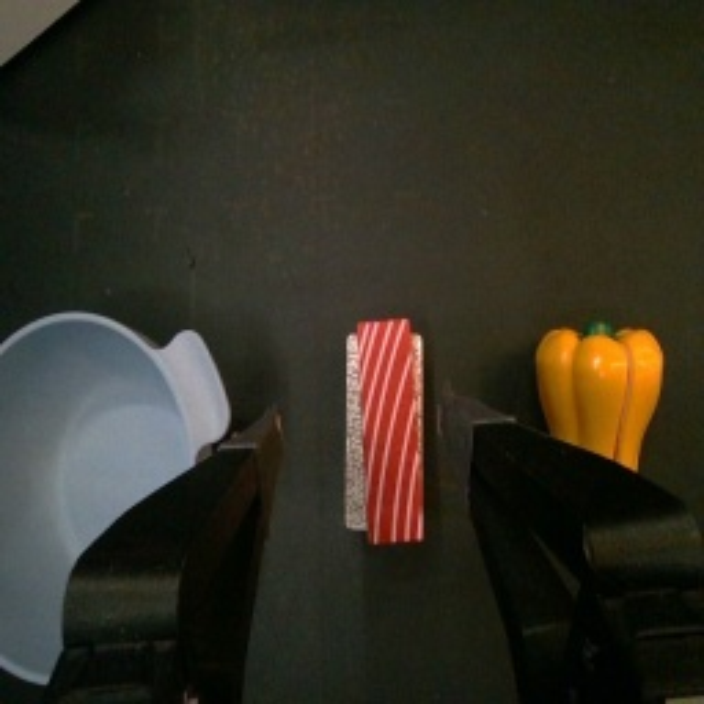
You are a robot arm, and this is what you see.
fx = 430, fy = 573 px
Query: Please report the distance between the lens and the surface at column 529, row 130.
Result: 21.6 cm.
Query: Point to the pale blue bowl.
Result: column 97, row 455
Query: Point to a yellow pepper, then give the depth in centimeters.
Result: column 598, row 394, 16.9 cm
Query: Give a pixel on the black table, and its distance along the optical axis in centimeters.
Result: column 328, row 166, 22.0 cm
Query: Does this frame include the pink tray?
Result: No.
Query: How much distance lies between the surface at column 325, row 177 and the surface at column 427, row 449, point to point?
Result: 11.4 cm.
